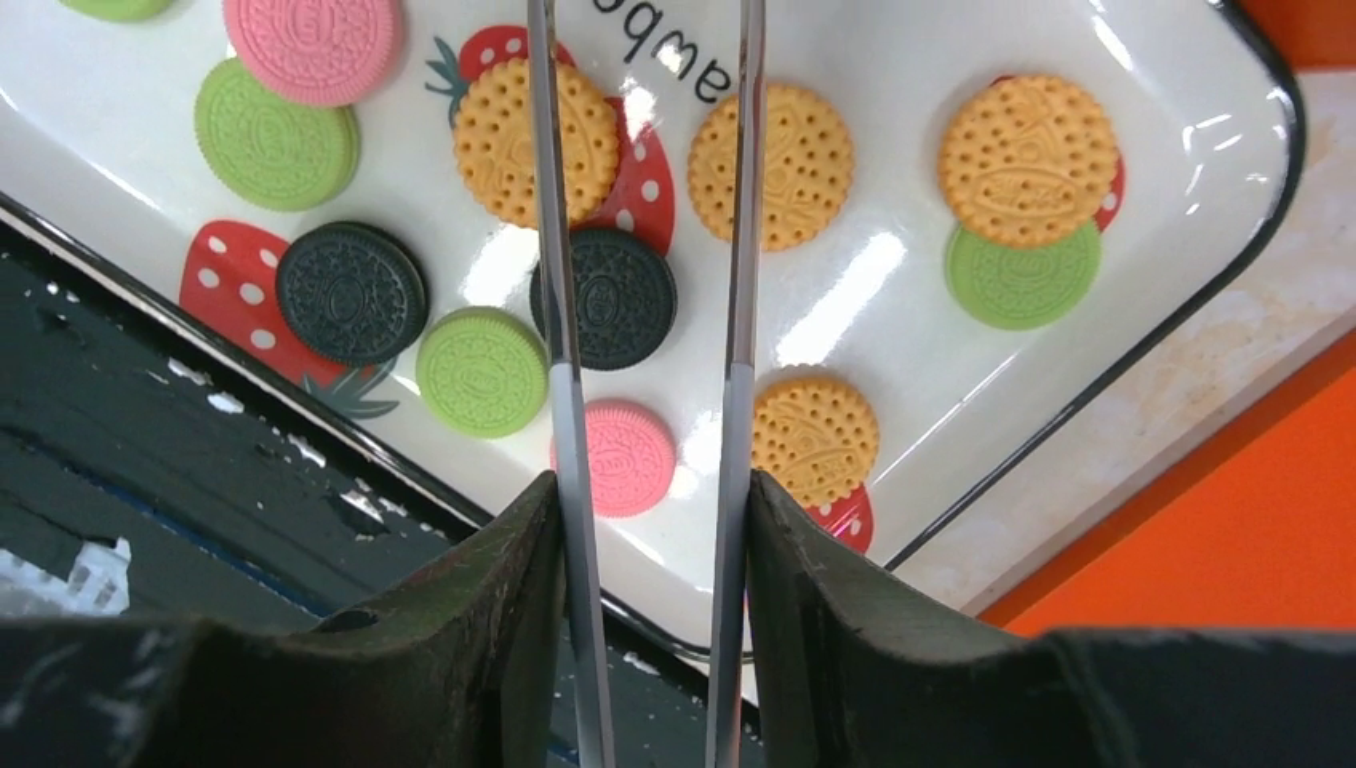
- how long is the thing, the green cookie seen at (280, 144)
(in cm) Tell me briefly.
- Roughly 4.7 centimetres.
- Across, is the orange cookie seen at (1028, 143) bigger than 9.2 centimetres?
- No.
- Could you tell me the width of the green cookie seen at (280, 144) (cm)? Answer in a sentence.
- My estimate is 3.2 centimetres.
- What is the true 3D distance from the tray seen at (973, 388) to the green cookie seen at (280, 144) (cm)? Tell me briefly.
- approx 23.3 centimetres
